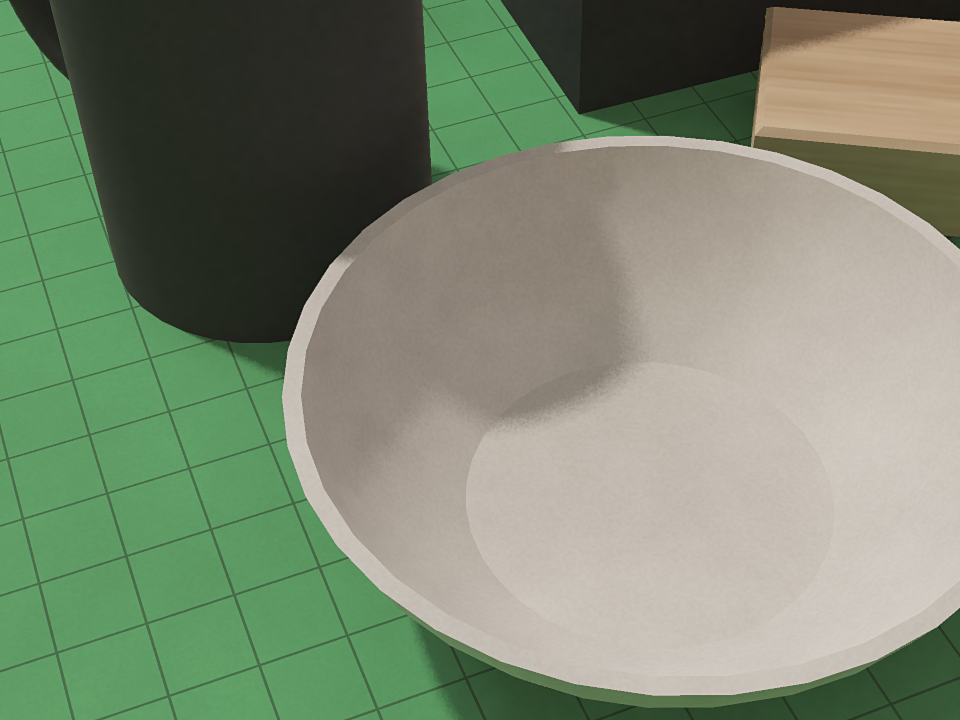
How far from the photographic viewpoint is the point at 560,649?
0.822 feet

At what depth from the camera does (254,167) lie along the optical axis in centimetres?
28.0

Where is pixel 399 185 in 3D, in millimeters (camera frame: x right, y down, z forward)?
(-15, -33, 303)

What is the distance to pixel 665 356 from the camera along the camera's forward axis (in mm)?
300

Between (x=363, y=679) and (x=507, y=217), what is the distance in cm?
9.0

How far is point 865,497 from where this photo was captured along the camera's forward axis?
0.893 feet

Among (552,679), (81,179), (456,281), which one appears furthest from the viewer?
(81,179)

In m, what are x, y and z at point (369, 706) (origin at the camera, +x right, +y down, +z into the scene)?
(-0.018, 0.055, 0.254)

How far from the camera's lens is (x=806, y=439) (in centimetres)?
28.6

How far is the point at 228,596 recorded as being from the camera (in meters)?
0.269

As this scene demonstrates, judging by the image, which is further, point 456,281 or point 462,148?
point 462,148

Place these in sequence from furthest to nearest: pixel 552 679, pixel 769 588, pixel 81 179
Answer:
1. pixel 81 179
2. pixel 769 588
3. pixel 552 679

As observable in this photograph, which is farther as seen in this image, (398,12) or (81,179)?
(81,179)

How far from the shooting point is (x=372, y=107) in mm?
284

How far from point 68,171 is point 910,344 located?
0.606 feet

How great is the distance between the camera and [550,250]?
0.299m

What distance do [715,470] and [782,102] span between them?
0.279ft

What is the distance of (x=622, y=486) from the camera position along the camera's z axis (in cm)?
27.9

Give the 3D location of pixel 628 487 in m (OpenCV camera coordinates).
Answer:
(0.026, 0.022, 0.279)

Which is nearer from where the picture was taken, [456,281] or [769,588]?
[769,588]

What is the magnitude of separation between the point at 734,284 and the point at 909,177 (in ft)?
0.159

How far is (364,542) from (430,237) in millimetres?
69

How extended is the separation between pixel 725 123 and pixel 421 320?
10.6 cm
